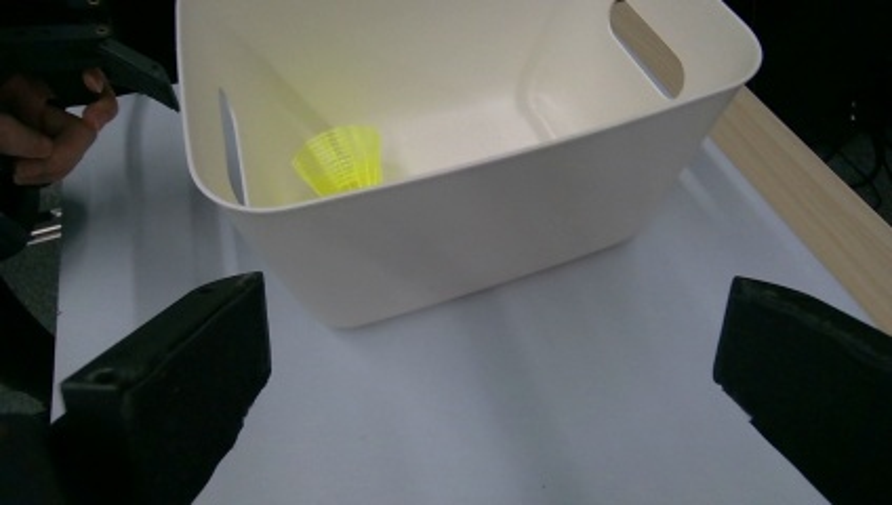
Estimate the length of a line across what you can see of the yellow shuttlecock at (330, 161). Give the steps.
Real size ≈ 6.0 cm
Edges: (296, 168), (378, 152)
Size in the image = √((378 − 296)² + (168 − 152)²) = 84 px
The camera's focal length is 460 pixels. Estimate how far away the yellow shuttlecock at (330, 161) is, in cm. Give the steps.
Distance from the camera = focal length × real size ÷ size in the image = 460 × 6.0 ÷ 84 = 32.9 cm
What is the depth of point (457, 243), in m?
0.230
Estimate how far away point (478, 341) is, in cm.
29.2
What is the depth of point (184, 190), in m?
0.351
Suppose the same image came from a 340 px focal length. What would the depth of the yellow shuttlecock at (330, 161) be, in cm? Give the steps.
Distance from the camera = focal length × real size ÷ size in the image = 340 × 6.0 ÷ 84 = 24.3 cm
